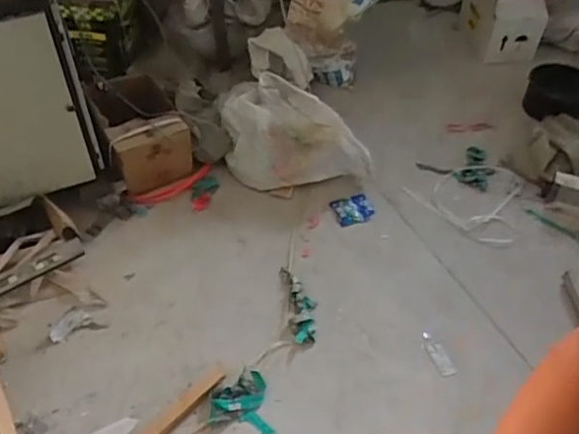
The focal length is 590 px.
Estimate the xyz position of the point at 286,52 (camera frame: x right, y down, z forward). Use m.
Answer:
(-0.012, -0.613, 2.204)

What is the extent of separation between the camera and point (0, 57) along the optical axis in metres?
1.537

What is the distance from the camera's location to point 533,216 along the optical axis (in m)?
1.861

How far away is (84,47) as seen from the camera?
2.136 meters

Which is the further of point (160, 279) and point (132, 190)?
point (132, 190)

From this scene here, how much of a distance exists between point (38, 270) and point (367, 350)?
87.2 cm

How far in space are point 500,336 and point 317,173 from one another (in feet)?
2.489

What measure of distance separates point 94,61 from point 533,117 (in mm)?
1615

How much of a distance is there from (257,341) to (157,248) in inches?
19.54

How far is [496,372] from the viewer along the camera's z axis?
5.249 ft

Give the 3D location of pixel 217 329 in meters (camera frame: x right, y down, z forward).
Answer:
(-0.201, 0.314, 1.638)

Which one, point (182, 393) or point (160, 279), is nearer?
point (182, 393)

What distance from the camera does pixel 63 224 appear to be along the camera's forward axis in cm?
175.0

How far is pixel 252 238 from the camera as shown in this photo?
6.158 feet

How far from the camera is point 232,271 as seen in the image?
1.786m

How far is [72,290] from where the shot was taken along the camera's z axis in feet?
5.786

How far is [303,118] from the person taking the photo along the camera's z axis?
6.299 ft

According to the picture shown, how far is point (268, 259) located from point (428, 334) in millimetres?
511

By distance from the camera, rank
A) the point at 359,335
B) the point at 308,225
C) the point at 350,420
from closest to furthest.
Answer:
the point at 350,420 < the point at 359,335 < the point at 308,225

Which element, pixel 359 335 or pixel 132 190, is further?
pixel 132 190

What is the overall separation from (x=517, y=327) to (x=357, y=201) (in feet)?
2.034

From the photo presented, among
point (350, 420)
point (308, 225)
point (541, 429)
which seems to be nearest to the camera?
point (541, 429)

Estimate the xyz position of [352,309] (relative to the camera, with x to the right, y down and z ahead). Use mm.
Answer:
(180, 264, 1698)
